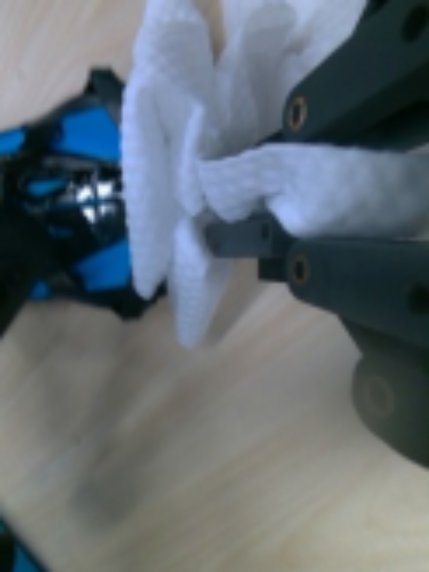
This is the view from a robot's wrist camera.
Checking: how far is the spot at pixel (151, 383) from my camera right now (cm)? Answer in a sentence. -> I'd say 15.5 centimeters.
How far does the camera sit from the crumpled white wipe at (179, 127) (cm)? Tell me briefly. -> 8.2 centimeters.
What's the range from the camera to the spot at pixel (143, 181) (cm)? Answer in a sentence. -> The spot at pixel (143, 181) sits about 8.0 centimeters away.
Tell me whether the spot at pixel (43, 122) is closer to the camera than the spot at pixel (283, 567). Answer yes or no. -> Yes.
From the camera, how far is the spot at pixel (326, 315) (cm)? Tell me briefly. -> Approximately 11.6 centimeters.
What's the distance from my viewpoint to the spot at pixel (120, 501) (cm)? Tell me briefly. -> 17.8 centimeters.
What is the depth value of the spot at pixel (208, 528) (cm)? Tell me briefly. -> Depth: 15.6 centimeters.
